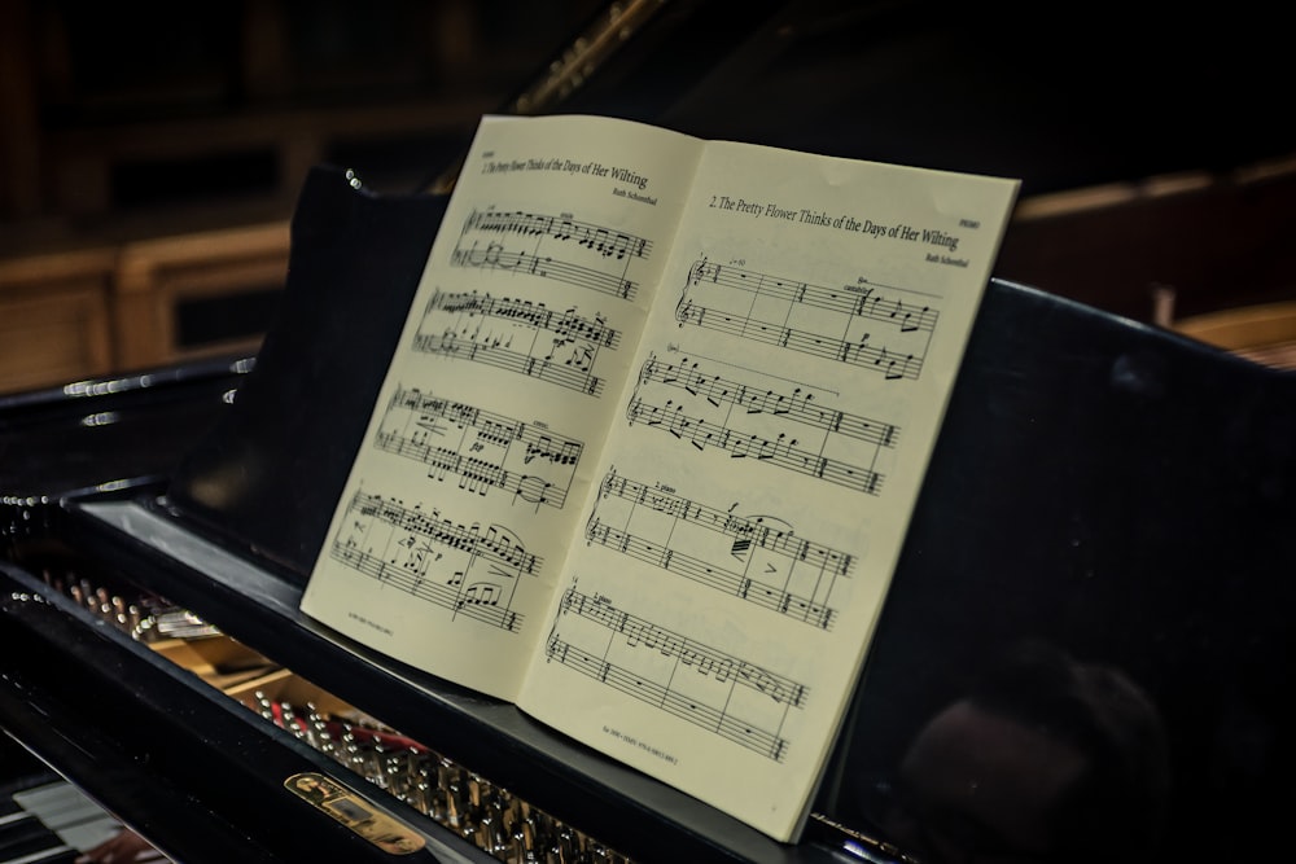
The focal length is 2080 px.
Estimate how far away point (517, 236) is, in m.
1.043
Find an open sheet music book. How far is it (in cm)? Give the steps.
Pixel: (660, 443)
Opposite edges: (530, 713), (800, 153)
Size in pixels = sqrt((800 - 530)^2 + (713 - 153)^2) = 622 px
Physical size ≈ 29.0 cm
Depth = focal length * physical size / size in pixels = 2080 * 29.0 / 622 = 97.0 cm
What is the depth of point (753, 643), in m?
0.923
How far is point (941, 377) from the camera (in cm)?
91.1
